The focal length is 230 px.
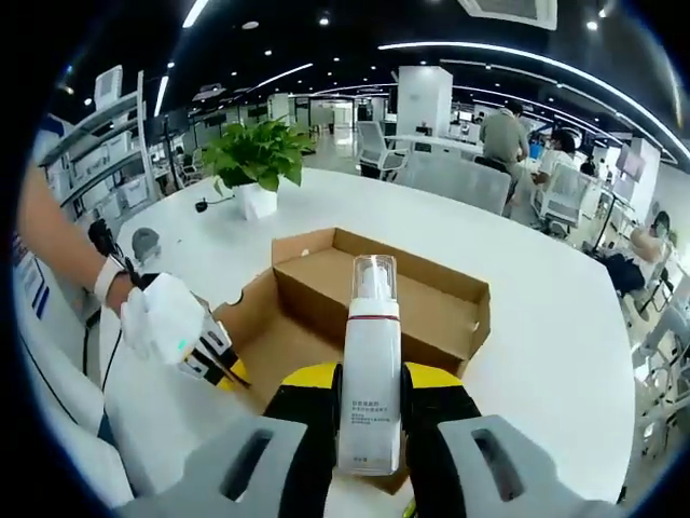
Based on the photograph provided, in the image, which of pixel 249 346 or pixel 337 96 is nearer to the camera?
pixel 249 346

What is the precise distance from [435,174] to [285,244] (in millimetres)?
747

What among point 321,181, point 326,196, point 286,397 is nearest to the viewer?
point 286,397

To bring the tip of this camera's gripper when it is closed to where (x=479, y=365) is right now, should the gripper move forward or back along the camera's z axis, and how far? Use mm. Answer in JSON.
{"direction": "forward", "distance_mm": 131}

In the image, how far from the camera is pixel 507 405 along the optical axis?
0.21 m

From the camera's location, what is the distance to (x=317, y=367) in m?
0.10

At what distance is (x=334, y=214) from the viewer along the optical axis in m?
0.58

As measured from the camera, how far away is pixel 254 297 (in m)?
0.28

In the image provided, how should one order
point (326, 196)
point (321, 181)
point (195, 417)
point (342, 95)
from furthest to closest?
1. point (342, 95)
2. point (321, 181)
3. point (326, 196)
4. point (195, 417)

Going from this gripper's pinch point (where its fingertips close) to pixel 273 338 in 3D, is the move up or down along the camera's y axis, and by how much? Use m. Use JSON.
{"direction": "down", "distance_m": 0.050}

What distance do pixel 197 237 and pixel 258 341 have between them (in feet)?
1.39

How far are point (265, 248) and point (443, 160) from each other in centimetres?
75.9

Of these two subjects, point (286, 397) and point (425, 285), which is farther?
point (425, 285)

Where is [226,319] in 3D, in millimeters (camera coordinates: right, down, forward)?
(-169, 71, 254)

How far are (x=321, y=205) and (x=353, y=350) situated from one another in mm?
565

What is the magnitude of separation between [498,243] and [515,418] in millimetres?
402

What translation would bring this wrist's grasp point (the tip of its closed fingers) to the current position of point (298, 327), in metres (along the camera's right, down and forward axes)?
(-0.098, 0.035, 0.187)

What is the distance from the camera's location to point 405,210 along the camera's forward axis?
59.0 centimetres

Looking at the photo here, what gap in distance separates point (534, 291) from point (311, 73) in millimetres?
6114

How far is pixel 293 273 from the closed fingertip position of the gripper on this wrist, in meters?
0.20

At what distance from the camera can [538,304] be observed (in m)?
0.33

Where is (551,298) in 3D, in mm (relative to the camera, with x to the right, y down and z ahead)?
(389, 68, 334)

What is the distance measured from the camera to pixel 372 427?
3.17 inches

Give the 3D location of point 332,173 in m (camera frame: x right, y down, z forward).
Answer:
(-0.102, -0.365, 0.858)

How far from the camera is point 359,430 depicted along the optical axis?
0.264 feet

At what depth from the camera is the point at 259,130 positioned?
0.47 meters

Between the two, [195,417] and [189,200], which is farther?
[189,200]
